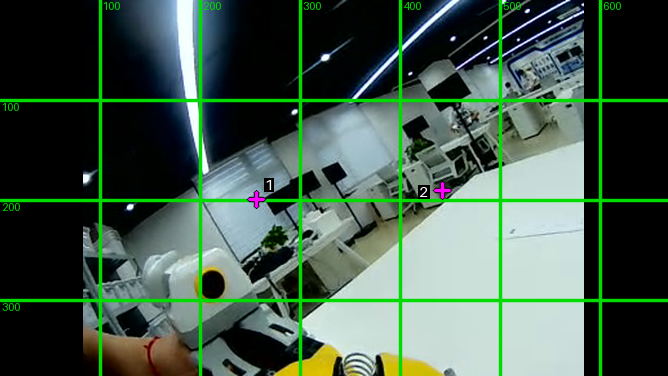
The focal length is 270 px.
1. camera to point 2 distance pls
3.81m
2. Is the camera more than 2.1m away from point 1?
yes
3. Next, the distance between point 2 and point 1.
3.15m
